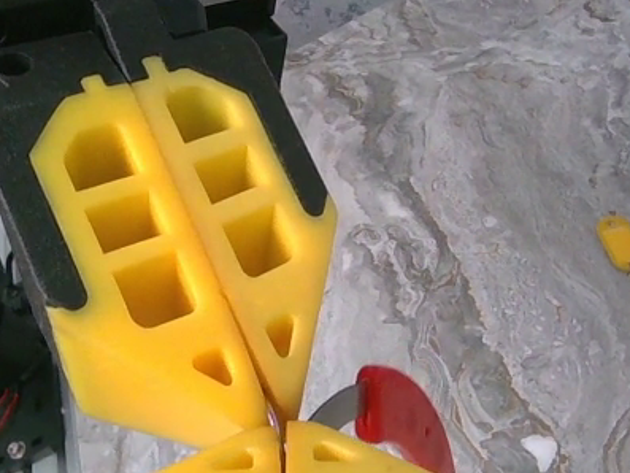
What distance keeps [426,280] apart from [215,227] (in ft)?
1.276

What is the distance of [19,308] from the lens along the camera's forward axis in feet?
1.670

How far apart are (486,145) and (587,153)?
80 mm

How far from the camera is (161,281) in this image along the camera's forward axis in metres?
0.098

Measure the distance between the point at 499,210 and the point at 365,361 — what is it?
0.161 meters

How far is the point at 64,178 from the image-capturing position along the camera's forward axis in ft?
0.305

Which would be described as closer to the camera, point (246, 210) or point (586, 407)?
point (246, 210)

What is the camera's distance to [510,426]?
1.275ft

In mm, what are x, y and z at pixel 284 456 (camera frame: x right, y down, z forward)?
(-4, 28, 81)

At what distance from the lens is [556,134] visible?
1.733ft

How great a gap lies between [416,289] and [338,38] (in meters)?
0.372

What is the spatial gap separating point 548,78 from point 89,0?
53.8cm

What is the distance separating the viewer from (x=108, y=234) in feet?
0.321

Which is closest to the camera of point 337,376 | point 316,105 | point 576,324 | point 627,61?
point 576,324

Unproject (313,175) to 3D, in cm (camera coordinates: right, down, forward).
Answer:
(0.0, -1.1, 10.9)

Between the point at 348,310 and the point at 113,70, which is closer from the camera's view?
the point at 113,70

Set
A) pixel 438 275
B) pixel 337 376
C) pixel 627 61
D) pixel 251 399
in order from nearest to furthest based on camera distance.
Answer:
pixel 251 399
pixel 337 376
pixel 438 275
pixel 627 61

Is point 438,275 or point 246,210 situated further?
point 438,275

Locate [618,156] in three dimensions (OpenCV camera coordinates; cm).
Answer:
(23.6, -6.3, 49.5)

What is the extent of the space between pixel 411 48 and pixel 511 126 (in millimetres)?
172

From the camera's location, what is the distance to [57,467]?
0.464 metres

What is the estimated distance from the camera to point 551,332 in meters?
0.419

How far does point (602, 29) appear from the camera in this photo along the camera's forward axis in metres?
0.595
